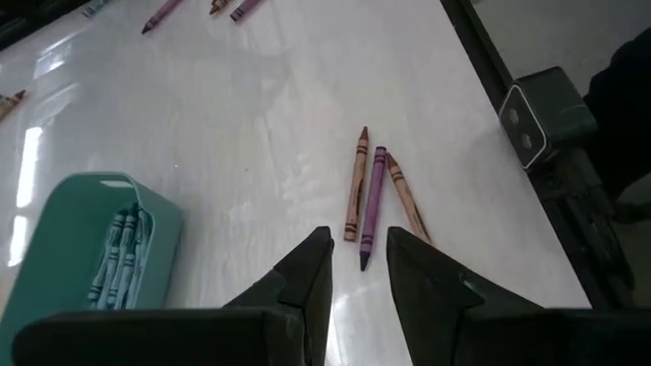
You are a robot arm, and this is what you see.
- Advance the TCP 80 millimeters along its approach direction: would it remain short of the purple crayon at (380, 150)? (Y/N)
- Y
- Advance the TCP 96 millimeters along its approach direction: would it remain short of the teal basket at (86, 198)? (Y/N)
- Y
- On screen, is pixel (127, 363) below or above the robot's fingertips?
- Below
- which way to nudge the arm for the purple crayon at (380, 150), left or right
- Right
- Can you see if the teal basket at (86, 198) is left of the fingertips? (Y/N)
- Y
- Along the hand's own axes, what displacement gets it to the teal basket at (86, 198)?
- 229 millimeters left, then 56 millimeters down, then 176 millimeters forward
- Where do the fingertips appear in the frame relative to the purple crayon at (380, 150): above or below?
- Below
